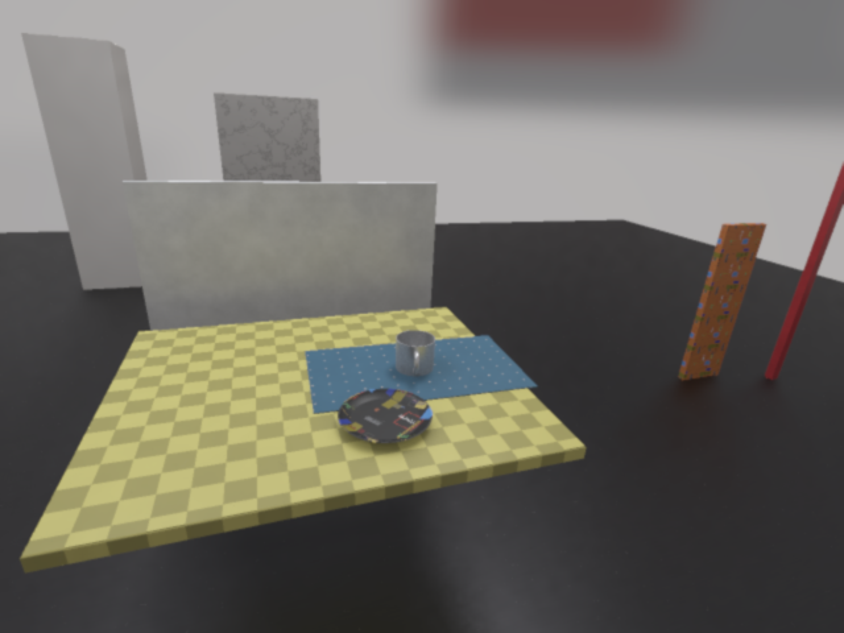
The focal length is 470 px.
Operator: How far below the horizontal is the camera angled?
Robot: 22 deg
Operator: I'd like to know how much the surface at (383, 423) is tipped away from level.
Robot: 0 deg
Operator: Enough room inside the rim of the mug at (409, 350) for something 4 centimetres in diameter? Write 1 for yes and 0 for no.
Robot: 1
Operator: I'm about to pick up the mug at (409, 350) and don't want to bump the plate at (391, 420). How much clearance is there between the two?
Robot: 6 centimetres
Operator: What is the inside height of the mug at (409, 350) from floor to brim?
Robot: 7 centimetres
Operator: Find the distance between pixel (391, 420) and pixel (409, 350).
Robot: 18 centimetres
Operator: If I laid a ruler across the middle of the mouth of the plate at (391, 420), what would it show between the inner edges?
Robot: 16 centimetres
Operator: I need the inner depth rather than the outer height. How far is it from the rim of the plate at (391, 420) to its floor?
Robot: 1 centimetre
